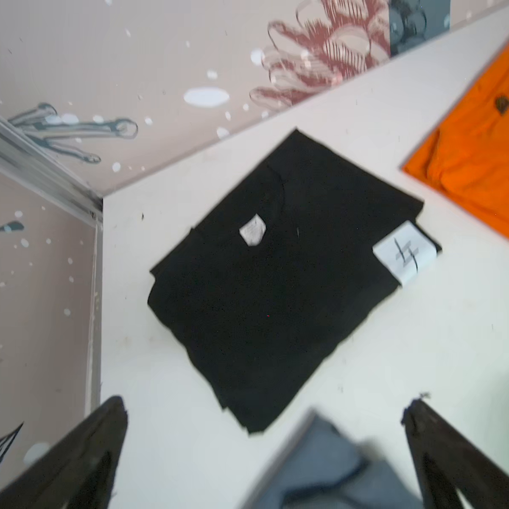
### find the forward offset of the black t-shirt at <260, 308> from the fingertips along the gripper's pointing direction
The black t-shirt at <260, 308>: 18.9 cm.

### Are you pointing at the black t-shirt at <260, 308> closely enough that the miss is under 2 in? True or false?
false

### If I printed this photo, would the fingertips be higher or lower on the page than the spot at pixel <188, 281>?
In the photo, the fingertips appear lower than the spot at pixel <188, 281>.

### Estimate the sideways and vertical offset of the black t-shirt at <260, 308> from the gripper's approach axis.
You'd move 1.0 cm to the left and 10.6 cm down.

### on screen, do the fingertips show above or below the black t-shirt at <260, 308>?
In the photo, the fingertips are below the black t-shirt at <260, 308>.

